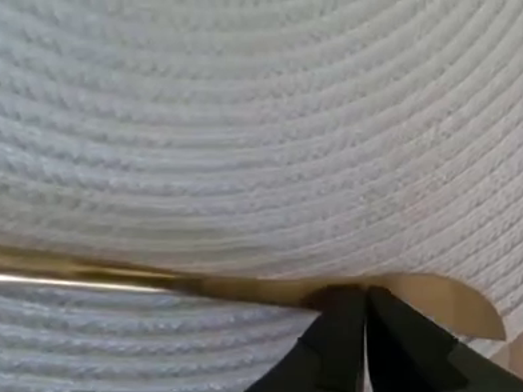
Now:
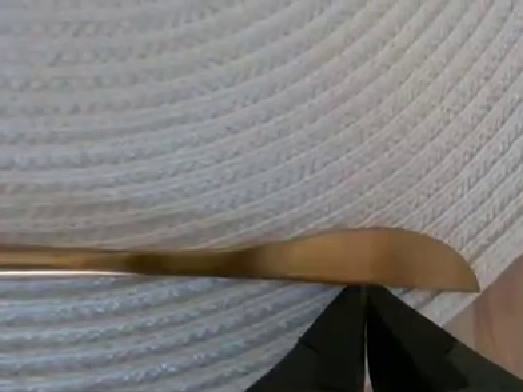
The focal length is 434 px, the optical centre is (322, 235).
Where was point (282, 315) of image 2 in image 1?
hidden
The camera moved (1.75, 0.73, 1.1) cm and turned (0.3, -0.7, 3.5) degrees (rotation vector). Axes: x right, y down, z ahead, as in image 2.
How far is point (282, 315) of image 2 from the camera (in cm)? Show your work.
Same point in image 1: hidden, so can't triangulate
Estimated depth ≈ 10.4 cm
